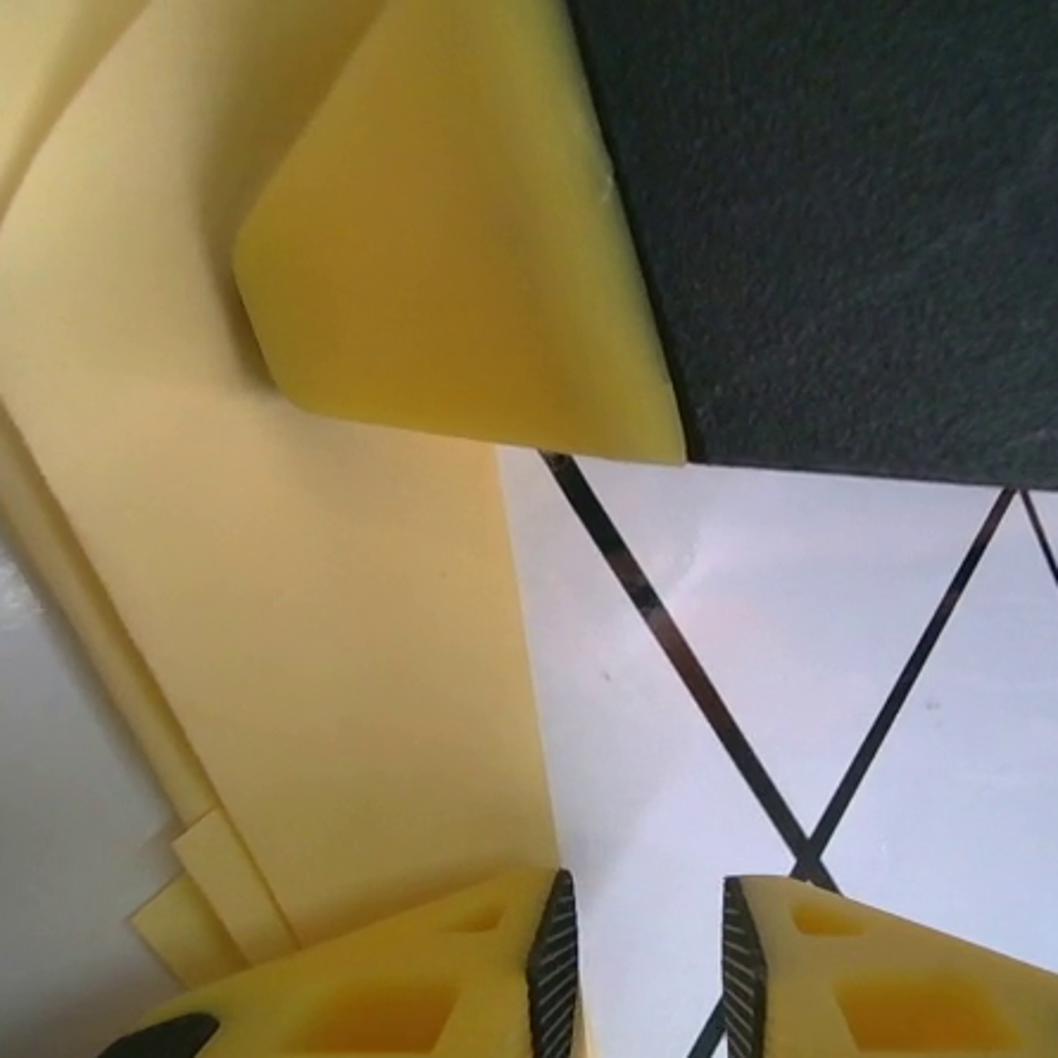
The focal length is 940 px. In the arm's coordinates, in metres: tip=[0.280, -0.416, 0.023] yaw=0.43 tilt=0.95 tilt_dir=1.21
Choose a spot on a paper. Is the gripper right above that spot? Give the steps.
Paper: at (303, 569)
Spot straight below the gripper: (555, 898)
Gap right in the image ≈ -0.032 m
Gap up in the image ≈ 0.033 m
Image right, in the arm's axes = (cos(yaw), sin(yaw)) = (cos(0.43), sin(0.43)) = (0.909, 0.417)
Image up, in the arm's axes = (-sin(yaw), cos(yaw)) = (-0.417, 0.909)
Move = gap right × image right + gap up × image up = -0.032 × (0.909, 0.417) + 0.033 × (-0.417, 0.909) = (-0.043, 0.017) m
Target = tip + move = (0.280, -0.416) + (-0.043, 0.017) = (0.237, -0.399) m
Distance to move = √((-0.043)² + 0.017²) = 0.046 m
Lined up (within 0.02 m)? 0.046 ≥ 0.02, so no
